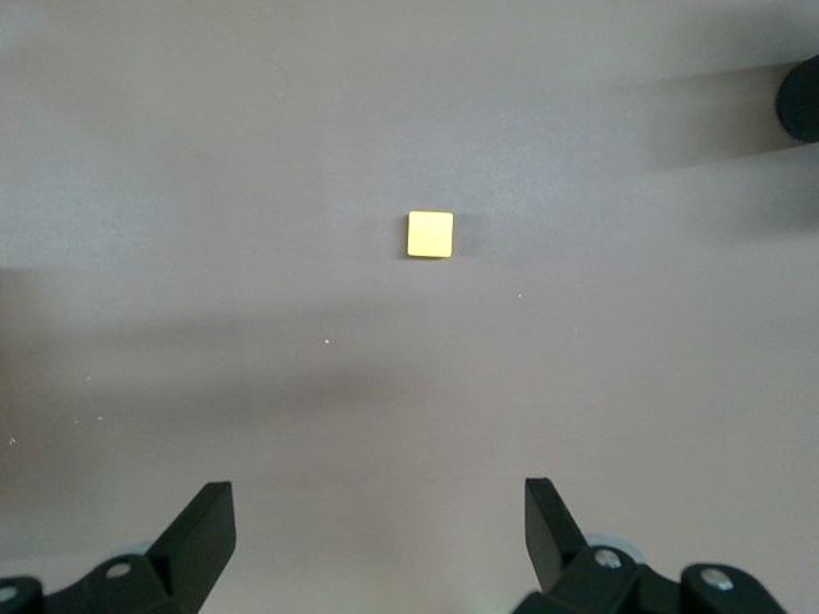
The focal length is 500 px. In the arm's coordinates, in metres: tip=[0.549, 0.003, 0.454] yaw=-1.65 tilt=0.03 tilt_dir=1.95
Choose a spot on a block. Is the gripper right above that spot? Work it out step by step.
Block: pixel (430, 236)
Going straight down, the gripper lands at: (410, 309)
Error right in the picture ≈ 0.025 m
Error up in the picture ≈ 0.089 m
Picture right, in the arm's axes = (cos(yaw), sin(yaw)) = (cos(-1.65), sin(-1.65)) = (-0.079, -0.997)
Picture up, in the arm's axes = (-sin(yaw), cos(yaw)) = (0.997, -0.079)
Move = error right × picture right + error up × picture up = 0.025 × (-0.079, -0.997) + 0.089 × (0.997, -0.079) = (0.087, -0.032) m
Goal = tip + move = (0.549, 0.003) + (0.087, -0.032) = (0.636, -0.029) m
Length of the move = √(0.087² + (-0.032)²) = 0.093 m
Lined up (within 0.02 m)? 0.093 ≥ 0.02, so no
